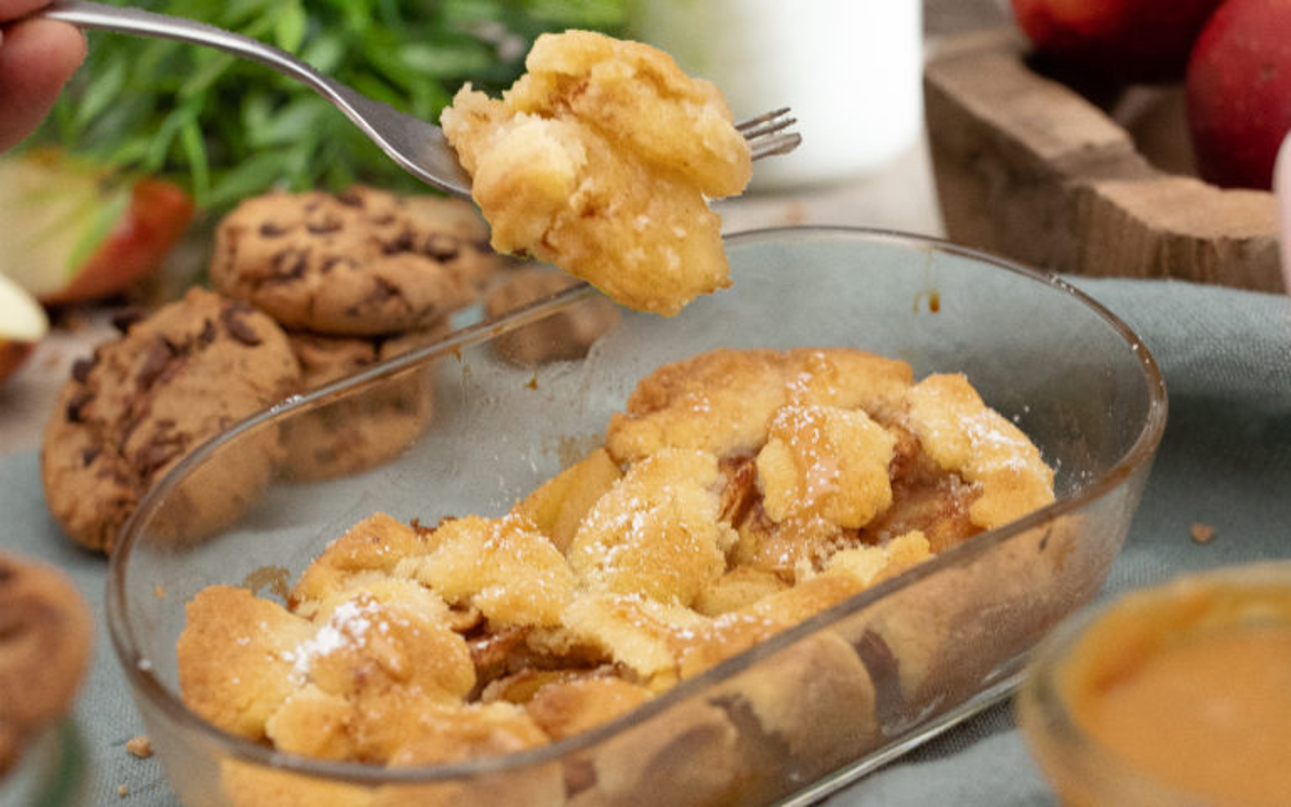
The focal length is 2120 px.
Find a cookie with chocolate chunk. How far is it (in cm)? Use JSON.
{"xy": [352, 258], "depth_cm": 50.4}
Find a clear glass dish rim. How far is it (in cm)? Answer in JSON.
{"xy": [686, 688], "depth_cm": 33.1}
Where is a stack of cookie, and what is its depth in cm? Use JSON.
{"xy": [268, 352], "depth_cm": 47.8}
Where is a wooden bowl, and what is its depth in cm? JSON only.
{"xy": [1083, 175], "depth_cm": 49.4}
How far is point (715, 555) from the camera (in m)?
0.39
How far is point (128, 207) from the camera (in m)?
0.59
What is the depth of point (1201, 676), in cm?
28.8
